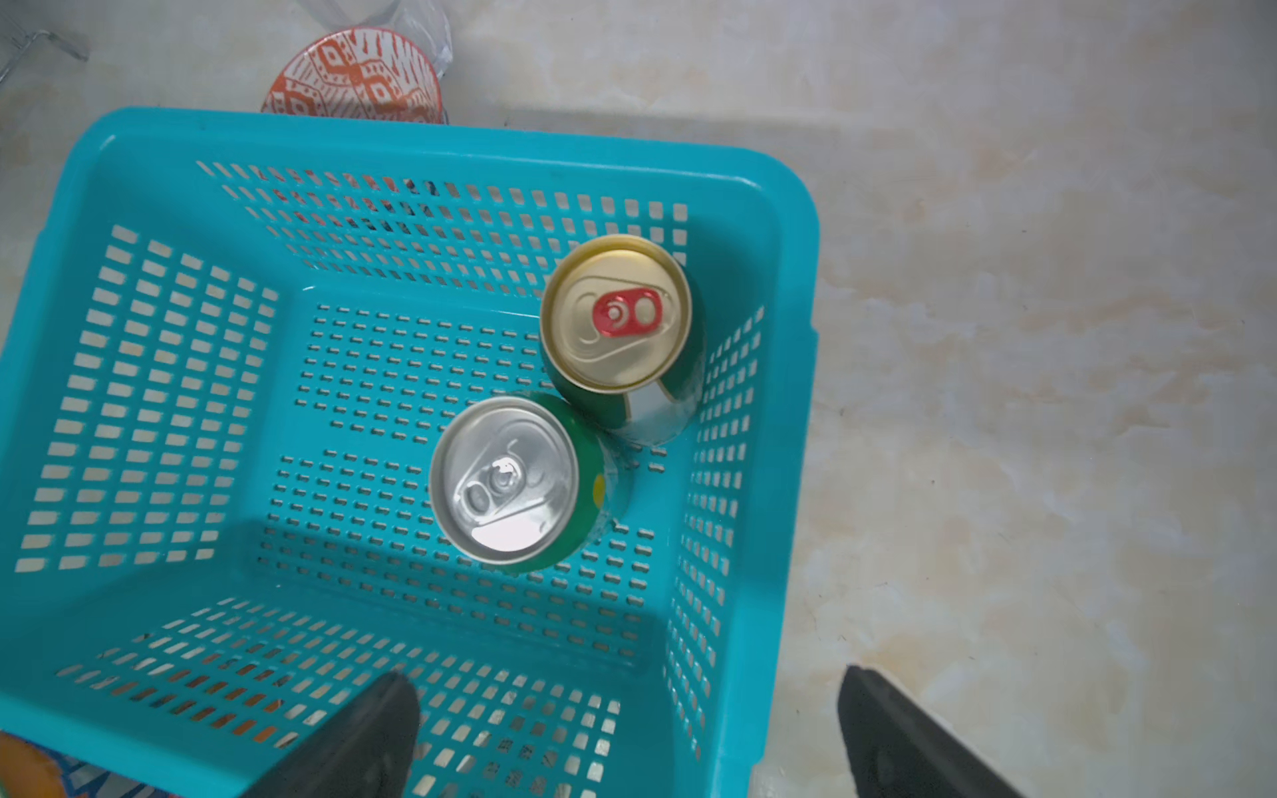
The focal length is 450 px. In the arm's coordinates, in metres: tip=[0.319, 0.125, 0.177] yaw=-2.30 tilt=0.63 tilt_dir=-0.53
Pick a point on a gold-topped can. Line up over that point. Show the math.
Gold-topped can: at (622, 314)
Where the gripper would land: (672, 566)
Gap right in the image ≈ -0.011 m
Gap up in the image ≈ 0.093 m
Image right, in the arm's axes = (cos(yaw), sin(yaw)) = (cos(-2.30), sin(-2.30)) = (-0.666, -0.746)
Image up, in the arm's axes = (-sin(yaw), cos(yaw)) = (0.746, -0.666)
Move = gap right × image right + gap up × image up = -0.011 × (-0.666, -0.746) + 0.093 × (0.746, -0.666) = (0.077, -0.054) m
Goal = tip + move = (0.319, 0.125) + (0.077, -0.054) = (0.396, 0.071) m
Length of the move = √(0.077² + (-0.054)²) = 0.094 m
Lined up to begin with (within 0.02 m)? 0.094 ≥ 0.02, so no
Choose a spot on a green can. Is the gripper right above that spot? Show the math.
Green can: at (529, 477)
Where the gripper would land: (672, 566)
Gap right in the image ≈ -0.043 m
Gap up in the image ≈ 0.041 m
Image right, in the arm's axes = (cos(yaw), sin(yaw)) = (cos(-2.30), sin(-2.30)) = (-0.666, -0.746)
Image up, in the arm's axes = (-sin(yaw), cos(yaw)) = (0.746, -0.666)
Move = gap right × image right + gap up × image up = -0.043 × (-0.666, -0.746) + 0.041 × (0.746, -0.666) = (0.059, 0.005) m
Goal = tip + move = (0.319, 0.125) + (0.059, 0.005) = (0.378, 0.130) m
Length of the move = √(0.059² + 0.005²) = 0.059 m
Lined up (within 0.02 m)? 0.059 ≥ 0.02, so no
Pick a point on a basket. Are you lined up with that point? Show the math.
Basket: at (281, 292)
Where the gripper would land: (672, 566)
Gap right in the image ≈ -0.253 m
Gap up in the image ≈ 0.156 m
Image right, in the arm's axes = (cos(yaw), sin(yaw)) = (cos(-2.30), sin(-2.30)) = (-0.666, -0.746)
Image up, in the arm's axes = (-sin(yaw), cos(yaw)) = (0.746, -0.666)
Move = gap right × image right + gap up × image up = -0.253 × (-0.666, -0.746) + 0.156 × (0.746, -0.666) = (0.285, 0.085) m
Goal = tip + move = (0.319, 0.125) + (0.285, 0.085) = (0.604, 0.210) m
Length of the move = √(0.285² + 0.085²) = 0.297 m
Lined up (within 0.02 m)? 0.297 ≥ 0.02, so no
